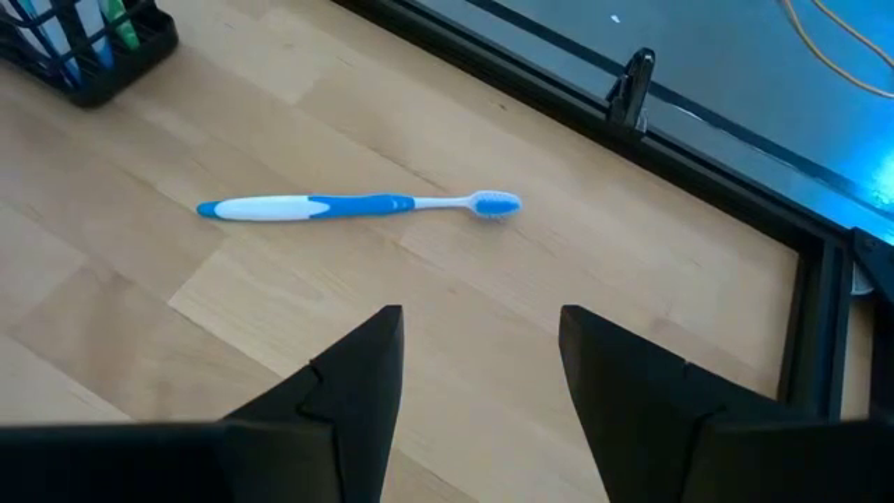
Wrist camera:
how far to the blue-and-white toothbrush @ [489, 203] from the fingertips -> Around 6.4 inches.
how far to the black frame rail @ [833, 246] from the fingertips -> Around 11.9 inches.
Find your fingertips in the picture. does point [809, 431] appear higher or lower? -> Lower.
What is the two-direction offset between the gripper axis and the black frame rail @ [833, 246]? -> Right 9.5 inches; down 1.8 inches.
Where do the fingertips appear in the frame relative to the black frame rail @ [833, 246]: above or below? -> Below.
